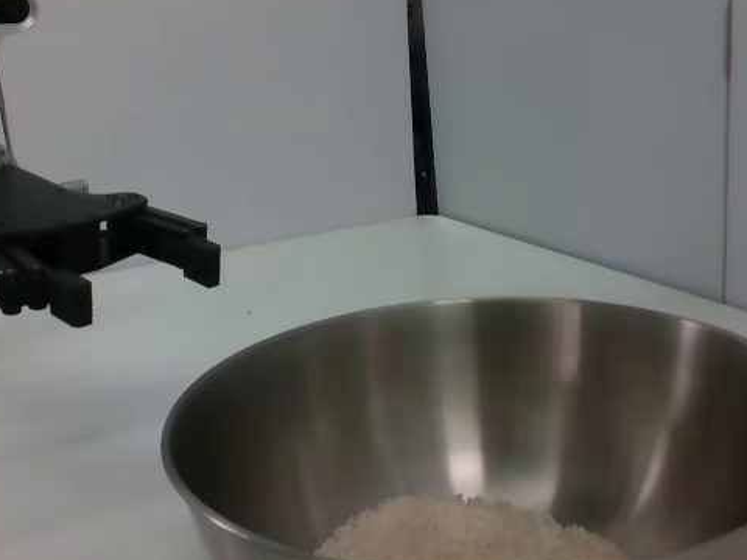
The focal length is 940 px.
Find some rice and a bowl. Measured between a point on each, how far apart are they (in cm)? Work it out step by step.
Rice: pixel (413, 532), depth ≈ 38.6 cm
Bowl: pixel (659, 431), depth ≈ 37.1 cm
Gap across the image ≈ 10.5 cm
Depth gap = 38.6 - 37.1 = 1.5 cm
Straight-line distance = sqrt(gap across the image^2 + depth gap^2) = sqrt(10.5^2 + 1.5^2) = 10.6 cm
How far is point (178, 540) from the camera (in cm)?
42.2
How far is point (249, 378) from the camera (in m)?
0.383
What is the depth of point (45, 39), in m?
0.817
